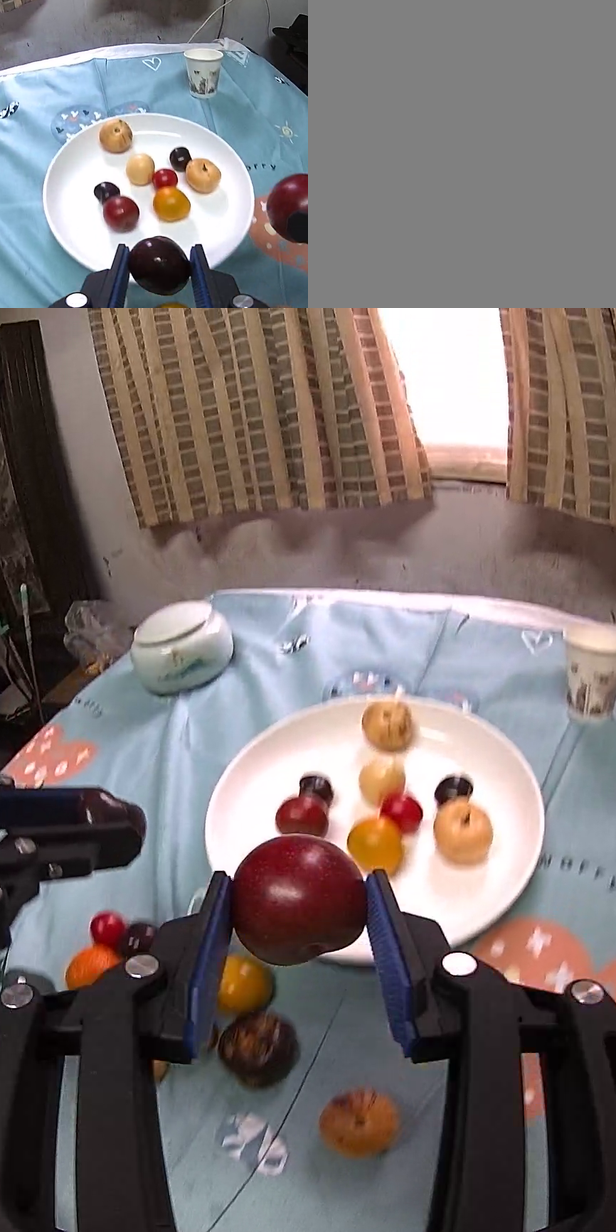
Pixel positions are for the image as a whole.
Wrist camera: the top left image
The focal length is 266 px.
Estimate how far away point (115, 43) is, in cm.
99.9
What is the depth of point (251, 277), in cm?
27.5
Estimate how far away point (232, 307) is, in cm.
7.4
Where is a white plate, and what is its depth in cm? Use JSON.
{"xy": [73, 212], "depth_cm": 29.9}
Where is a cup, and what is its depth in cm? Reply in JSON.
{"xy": [204, 73], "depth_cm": 43.6}
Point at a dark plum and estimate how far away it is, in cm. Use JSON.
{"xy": [159, 265], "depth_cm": 10.7}
